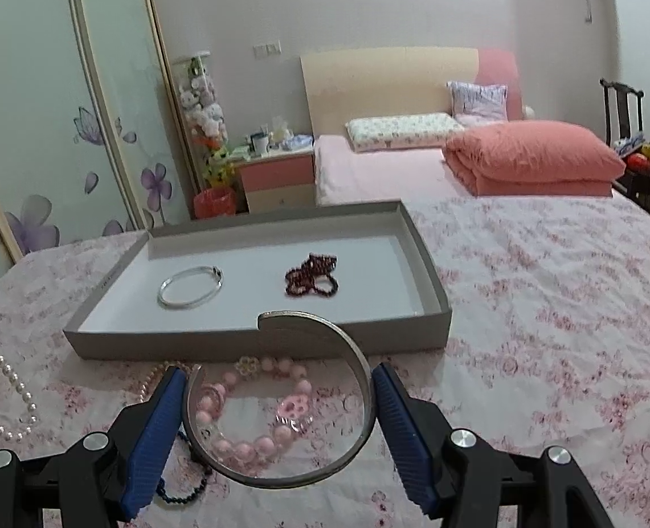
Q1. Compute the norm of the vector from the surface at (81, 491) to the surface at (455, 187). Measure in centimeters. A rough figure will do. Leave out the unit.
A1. 144

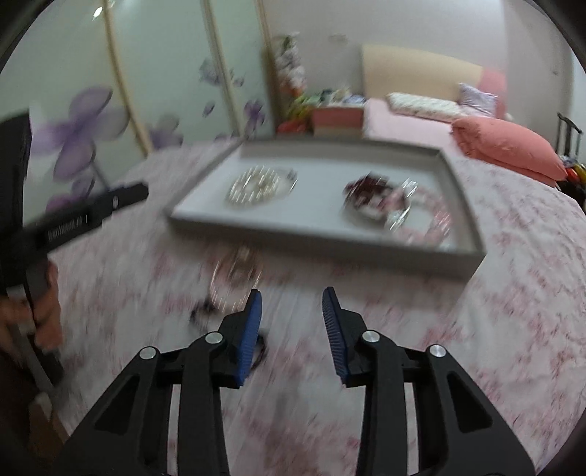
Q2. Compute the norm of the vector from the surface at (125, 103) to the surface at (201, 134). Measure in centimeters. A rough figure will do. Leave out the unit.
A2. 60

